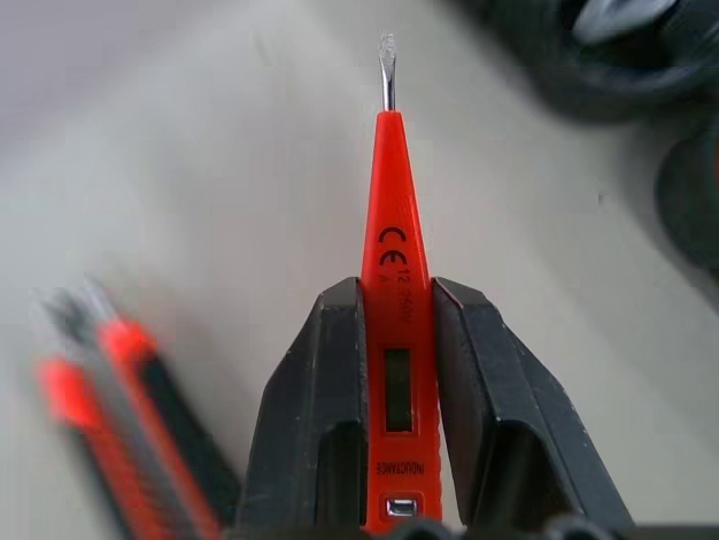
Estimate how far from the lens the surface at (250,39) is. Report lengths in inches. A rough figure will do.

I'd say 6in.

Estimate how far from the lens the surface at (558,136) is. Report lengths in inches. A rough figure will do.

I'd say 6in.

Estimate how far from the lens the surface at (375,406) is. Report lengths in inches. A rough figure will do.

I'd say 3in.

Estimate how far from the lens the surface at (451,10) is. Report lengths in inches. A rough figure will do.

I'd say 6in.

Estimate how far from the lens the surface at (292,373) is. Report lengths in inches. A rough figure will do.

I'd say 3in.

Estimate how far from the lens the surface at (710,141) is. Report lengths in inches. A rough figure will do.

I'd say 5in.

